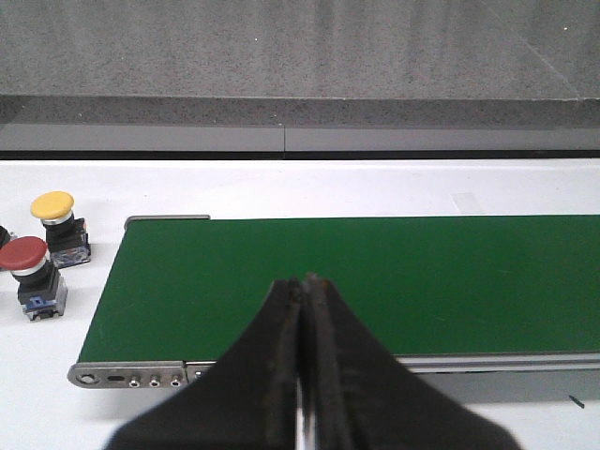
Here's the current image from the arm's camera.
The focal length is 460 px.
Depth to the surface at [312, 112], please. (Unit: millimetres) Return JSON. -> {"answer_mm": 586}
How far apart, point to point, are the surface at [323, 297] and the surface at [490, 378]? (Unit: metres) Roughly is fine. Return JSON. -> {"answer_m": 0.36}
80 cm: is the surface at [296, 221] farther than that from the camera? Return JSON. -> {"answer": false}
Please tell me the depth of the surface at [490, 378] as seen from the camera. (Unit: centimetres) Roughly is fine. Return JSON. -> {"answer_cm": 40}
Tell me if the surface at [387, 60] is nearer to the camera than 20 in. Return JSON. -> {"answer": false}
